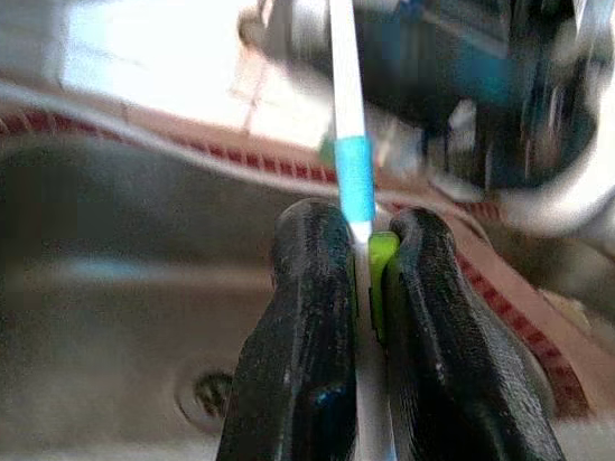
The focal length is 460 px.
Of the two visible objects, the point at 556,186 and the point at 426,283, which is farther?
the point at 556,186

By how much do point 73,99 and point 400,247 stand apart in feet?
1.39

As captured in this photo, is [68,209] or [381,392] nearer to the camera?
[381,392]

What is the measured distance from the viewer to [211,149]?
448 millimetres

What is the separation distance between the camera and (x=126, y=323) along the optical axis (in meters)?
0.43

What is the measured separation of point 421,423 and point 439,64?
9.1 cm

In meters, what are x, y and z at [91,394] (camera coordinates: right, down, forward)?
(-0.170, 0.129, 0.368)

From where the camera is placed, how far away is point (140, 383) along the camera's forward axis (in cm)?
39.2

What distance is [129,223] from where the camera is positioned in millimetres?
441

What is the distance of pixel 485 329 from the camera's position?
0.06m

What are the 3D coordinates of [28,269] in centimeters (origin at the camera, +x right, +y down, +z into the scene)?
(-23.7, 3.3, 39.9)

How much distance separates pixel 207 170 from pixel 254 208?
69 millimetres

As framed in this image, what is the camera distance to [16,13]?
1.279ft

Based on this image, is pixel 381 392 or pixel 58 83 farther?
pixel 58 83

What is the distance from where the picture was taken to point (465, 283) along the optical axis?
74 mm

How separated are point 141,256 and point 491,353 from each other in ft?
1.47

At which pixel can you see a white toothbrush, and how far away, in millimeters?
(350, 132), 104 millimeters

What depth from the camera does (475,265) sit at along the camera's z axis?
466 mm
